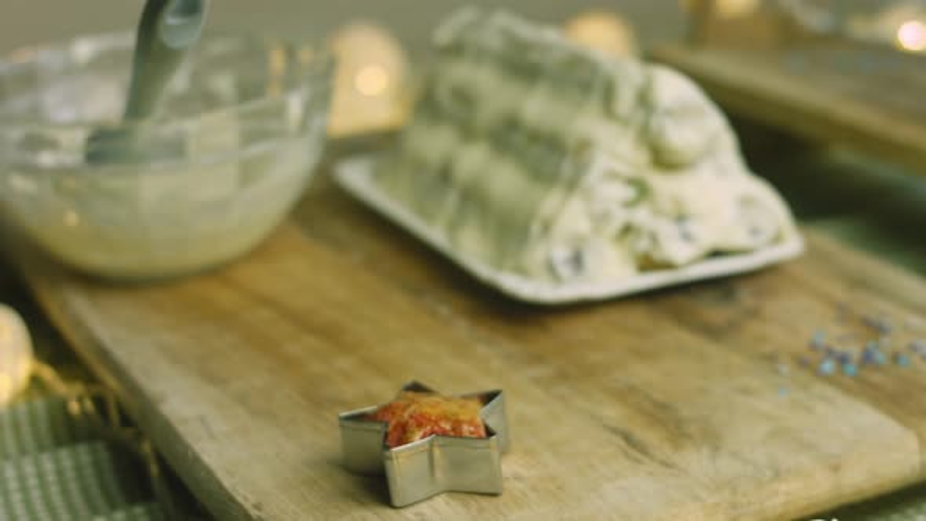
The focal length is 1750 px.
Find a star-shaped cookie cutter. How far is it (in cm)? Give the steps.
Location: (429, 454)
Opposite edges: (344, 454), (507, 449)
Size in pixels = √((507 - 344)² + (454 - 449)²) = 163 px
Physical size ≈ 5.0 cm
Depth = focal length × physical size / size in pixels = 1750 × 5.0 / 163 = 53.7 cm
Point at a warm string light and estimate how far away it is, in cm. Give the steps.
Location: (368, 80)
Opposite edges: (366, 131), (369, 24)
Size in pixels = √((369 - 366)² + (131 - 24)²) = 107 px
Physical size ≈ 6.4 cm
Depth = focal length × physical size / size in pixels = 1750 × 6.4 / 107 = 104.7 cm
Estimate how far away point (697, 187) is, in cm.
68.3
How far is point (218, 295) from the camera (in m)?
0.689
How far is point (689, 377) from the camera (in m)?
0.613
